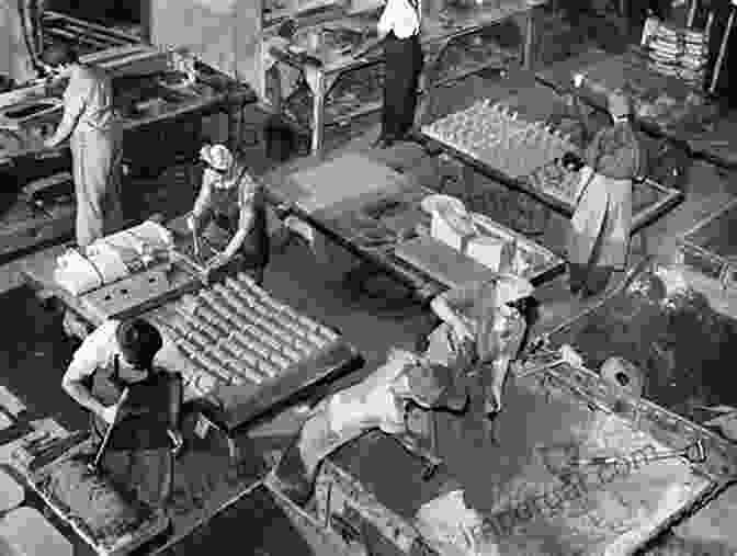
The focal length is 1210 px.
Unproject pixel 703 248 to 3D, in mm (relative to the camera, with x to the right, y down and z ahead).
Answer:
(2235, -198, 8086)

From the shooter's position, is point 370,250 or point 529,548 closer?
point 529,548

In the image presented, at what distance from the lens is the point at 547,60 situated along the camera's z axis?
12062 mm

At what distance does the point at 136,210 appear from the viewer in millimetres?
9391

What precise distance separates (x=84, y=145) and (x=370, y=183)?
2.09 meters

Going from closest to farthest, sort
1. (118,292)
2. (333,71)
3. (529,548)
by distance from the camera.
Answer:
(529,548)
(118,292)
(333,71)

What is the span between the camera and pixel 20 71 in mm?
10086

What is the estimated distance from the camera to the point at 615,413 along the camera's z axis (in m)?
6.76

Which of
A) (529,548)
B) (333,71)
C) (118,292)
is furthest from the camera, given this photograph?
(333,71)

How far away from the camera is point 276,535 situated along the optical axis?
609 cm

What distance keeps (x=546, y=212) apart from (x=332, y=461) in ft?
12.8

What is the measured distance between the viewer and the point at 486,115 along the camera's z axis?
32.6 ft

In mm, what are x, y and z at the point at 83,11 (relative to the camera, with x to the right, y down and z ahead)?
(-2724, -2551, 11602)

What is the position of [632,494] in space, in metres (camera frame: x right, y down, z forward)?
(1.40, 1.15, 6.43)

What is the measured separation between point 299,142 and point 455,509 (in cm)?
494

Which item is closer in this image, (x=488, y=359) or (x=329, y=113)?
(x=488, y=359)

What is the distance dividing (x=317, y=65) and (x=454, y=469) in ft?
13.9

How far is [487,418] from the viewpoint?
6.91m

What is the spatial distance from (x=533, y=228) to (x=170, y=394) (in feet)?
14.1

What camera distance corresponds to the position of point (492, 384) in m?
6.94

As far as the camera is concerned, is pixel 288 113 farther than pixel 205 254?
Yes

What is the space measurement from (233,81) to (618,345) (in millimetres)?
3924

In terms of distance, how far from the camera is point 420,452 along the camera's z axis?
246 inches
